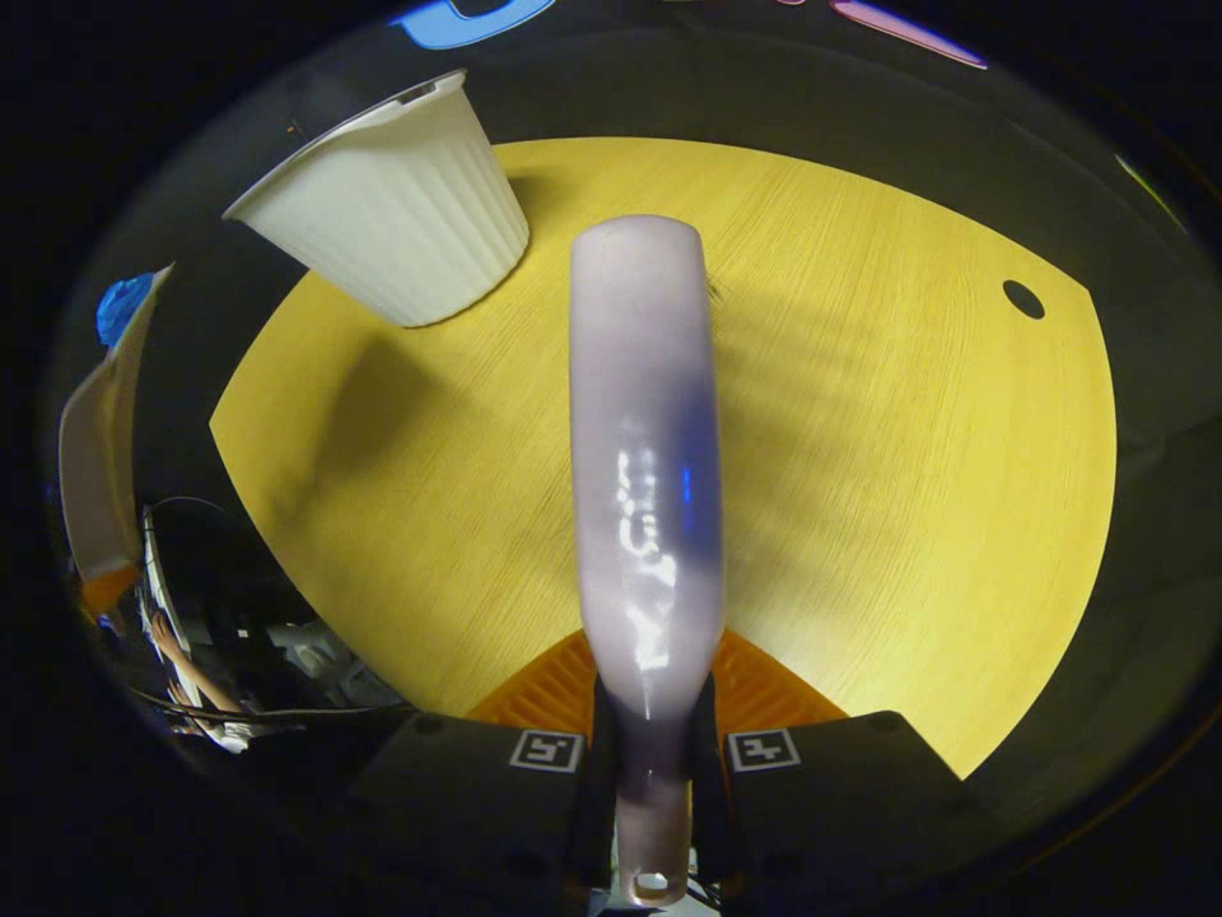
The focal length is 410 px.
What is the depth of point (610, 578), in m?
0.09
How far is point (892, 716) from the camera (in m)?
0.06
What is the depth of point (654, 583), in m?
0.09
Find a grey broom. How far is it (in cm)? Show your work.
Pixel: (643, 459)
Opposite edges: (577, 564), (723, 559)
Apparent span = √((723 − 577)² + (564 − 559)²) = 146 px
Real span ≈ 3.5 cm
Distance from the camera = focal length × real span / apparent span = 410 × 3.5 / 146 = 9.8 cm
